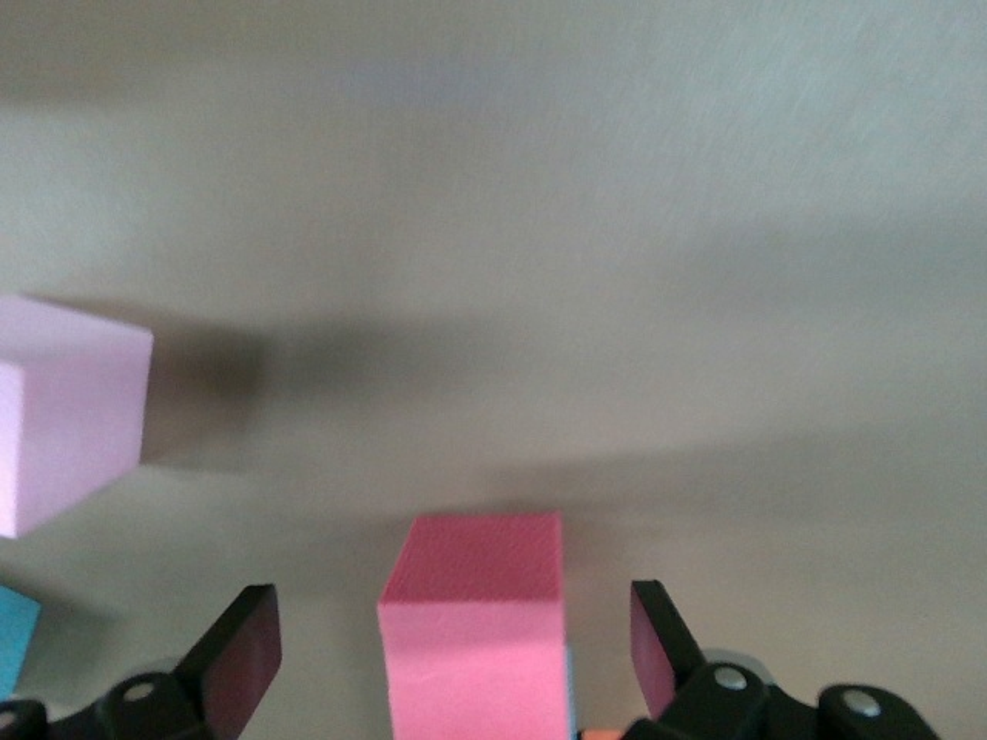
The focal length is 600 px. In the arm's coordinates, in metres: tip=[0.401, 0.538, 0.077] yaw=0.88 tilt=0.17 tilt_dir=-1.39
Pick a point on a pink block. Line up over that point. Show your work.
Pink block: pixel (73, 369)
Spot straight below the gripper: (490, 471)
Gap right in the image ≈ -0.137 m
Gap up in the image ≈ 0.051 m
Image right, in the arm's axes = (cos(yaw), sin(yaw)) = (cos(0.88), sin(0.88)) = (0.637, 0.771)
Image up, in the arm's axes = (-sin(yaw), cos(yaw)) = (-0.771, 0.637)
Move = gap right · image right + gap up · image up = -0.137 · (0.637, 0.771) + 0.051 · (-0.771, 0.637) = (-0.127, -0.073) m
New position = tip + move = (0.401, 0.538) + (-0.127, -0.073) = (0.274, 0.465) m
Length of the move = √((-0.127)² + (-0.073)²) = 0.146 m
Lined up before the move (within 0.02 m)? 0.146 ≥ 0.02, so no
